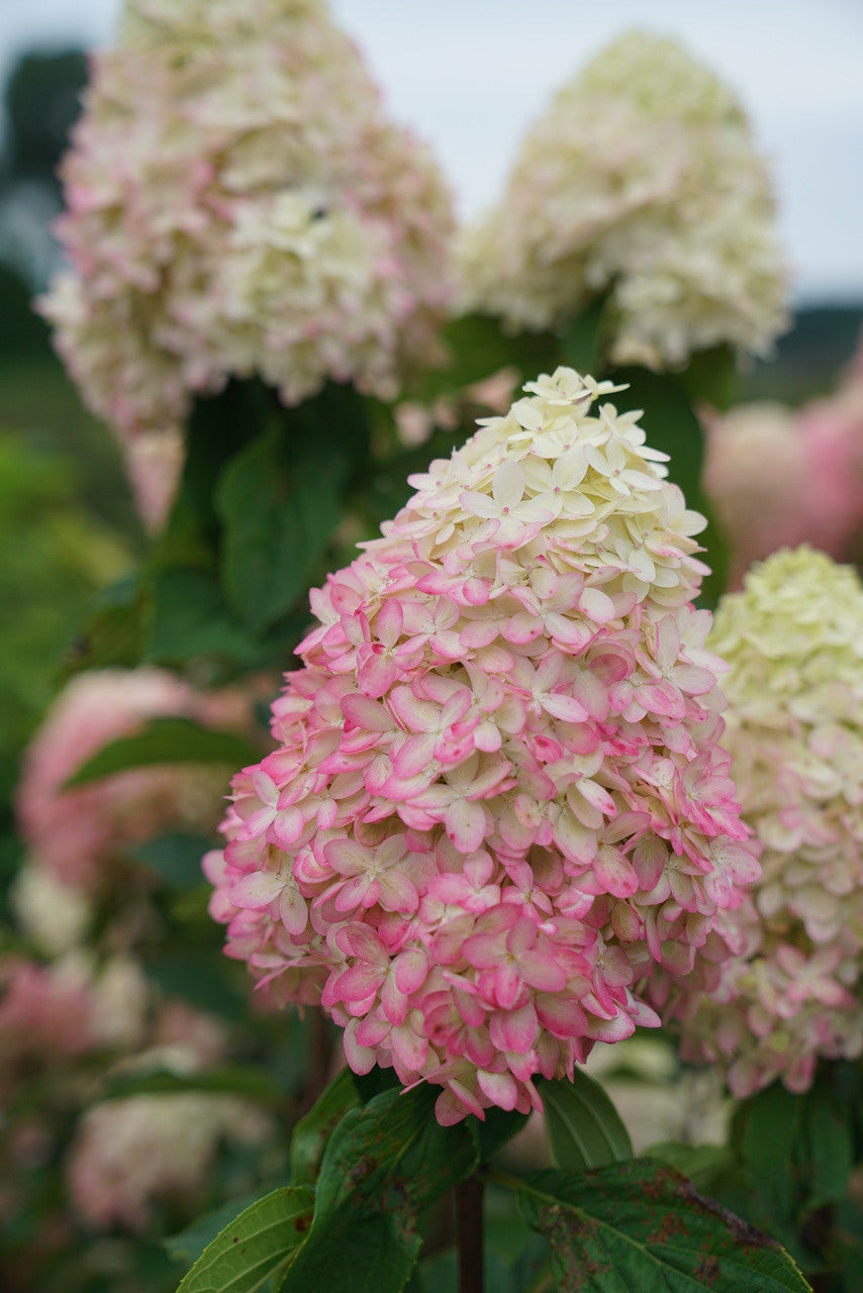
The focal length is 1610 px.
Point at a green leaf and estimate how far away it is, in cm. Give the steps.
Location: (286, 503)
Endpoints: (240, 617), (336, 387)
Apparent size = √((336 − 240)² + (617 − 387)²) = 249 px
Real size ≈ 9.5 cm
Distance from the camera = focal length × real size ÷ apparent size = 1610 × 9.5 ÷ 249 = 61.4 cm
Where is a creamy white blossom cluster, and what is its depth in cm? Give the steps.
Location: (636, 215)
Endpoints: (628, 363), (646, 33)
Apparent size = √((646 − 628)² + (363 − 33)²) = 330 px
Real size ≈ 13.3 cm
Distance from the camera = focal length × real size ÷ apparent size = 1610 × 13.3 ÷ 330 = 64.9 cm
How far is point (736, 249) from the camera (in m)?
0.650
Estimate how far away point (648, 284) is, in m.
0.635
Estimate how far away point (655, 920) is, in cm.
40.8
